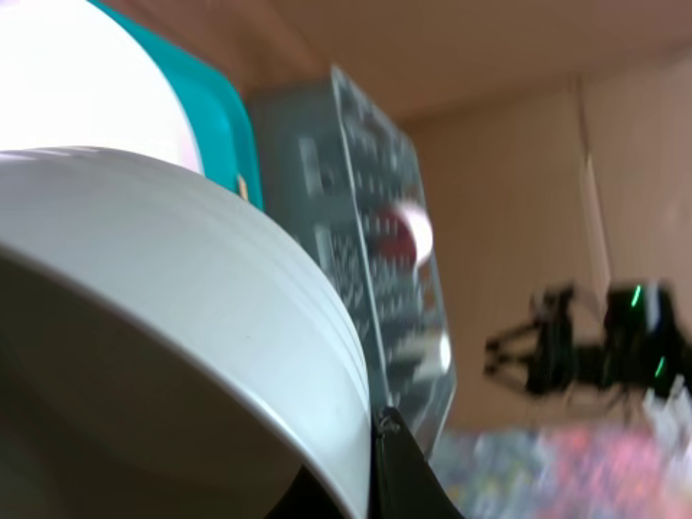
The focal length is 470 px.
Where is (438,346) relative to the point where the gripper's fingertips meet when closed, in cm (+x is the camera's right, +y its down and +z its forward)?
(17.7, 13.5, 80.5)

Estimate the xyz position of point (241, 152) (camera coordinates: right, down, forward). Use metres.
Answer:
(-0.102, -0.105, 0.464)

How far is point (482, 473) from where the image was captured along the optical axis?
1.141 metres

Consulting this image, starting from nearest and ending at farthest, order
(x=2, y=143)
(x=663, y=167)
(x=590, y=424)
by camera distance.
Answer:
(x=2, y=143) → (x=663, y=167) → (x=590, y=424)

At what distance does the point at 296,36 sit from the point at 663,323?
619 millimetres

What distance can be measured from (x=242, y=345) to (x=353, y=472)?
2.5 cm

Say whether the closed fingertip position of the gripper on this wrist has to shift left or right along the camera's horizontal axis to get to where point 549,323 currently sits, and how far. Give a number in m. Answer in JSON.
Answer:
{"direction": "right", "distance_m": 0.243}

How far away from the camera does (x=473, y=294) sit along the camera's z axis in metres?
1.089

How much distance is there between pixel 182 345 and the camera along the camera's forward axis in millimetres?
53

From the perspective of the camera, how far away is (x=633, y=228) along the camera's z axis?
38.60 inches

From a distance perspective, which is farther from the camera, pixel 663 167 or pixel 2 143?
pixel 663 167

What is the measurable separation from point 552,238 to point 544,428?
45.6 cm

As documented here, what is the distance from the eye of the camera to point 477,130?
3.631ft

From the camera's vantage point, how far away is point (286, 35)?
0.646 meters

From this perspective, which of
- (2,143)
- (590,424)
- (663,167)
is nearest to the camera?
(2,143)

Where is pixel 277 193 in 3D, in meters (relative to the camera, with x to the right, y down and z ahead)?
(-0.073, -0.071, 0.511)

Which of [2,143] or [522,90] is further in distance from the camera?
[522,90]

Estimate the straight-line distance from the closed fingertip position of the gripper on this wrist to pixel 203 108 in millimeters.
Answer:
388

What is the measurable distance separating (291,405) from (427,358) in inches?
32.03

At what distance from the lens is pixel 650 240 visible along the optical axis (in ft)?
3.176

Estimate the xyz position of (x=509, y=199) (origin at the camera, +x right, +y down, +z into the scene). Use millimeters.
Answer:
(381, -139, 1073)

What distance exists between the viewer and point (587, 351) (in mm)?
553

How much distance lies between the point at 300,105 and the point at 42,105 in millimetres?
276

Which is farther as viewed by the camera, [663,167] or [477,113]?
[477,113]

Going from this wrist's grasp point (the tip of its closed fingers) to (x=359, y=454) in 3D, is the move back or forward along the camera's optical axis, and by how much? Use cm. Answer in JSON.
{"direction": "back", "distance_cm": 2.4}

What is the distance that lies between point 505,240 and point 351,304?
0.689 m

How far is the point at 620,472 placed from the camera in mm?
1042
